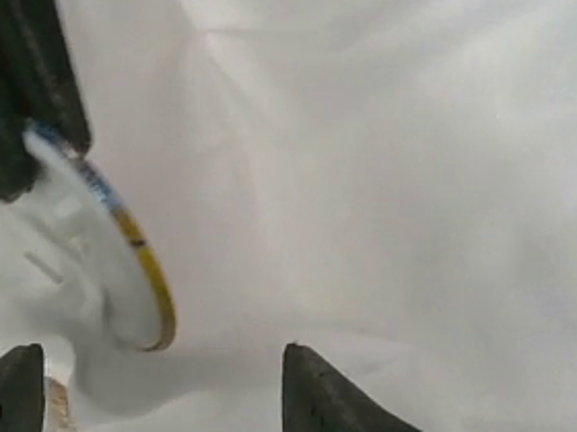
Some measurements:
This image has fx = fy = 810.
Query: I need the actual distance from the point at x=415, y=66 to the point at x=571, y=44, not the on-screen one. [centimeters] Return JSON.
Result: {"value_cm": 3.7}
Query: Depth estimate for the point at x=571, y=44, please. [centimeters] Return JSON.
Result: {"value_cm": 21.2}
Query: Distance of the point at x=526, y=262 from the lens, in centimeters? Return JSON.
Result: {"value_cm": 21.4}
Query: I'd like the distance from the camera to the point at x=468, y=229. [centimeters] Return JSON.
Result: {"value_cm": 21.8}
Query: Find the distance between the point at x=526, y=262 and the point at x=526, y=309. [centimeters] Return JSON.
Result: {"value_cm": 1.2}
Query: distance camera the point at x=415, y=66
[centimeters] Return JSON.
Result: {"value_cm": 22.0}
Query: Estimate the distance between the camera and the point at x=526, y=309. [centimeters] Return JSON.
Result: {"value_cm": 21.4}
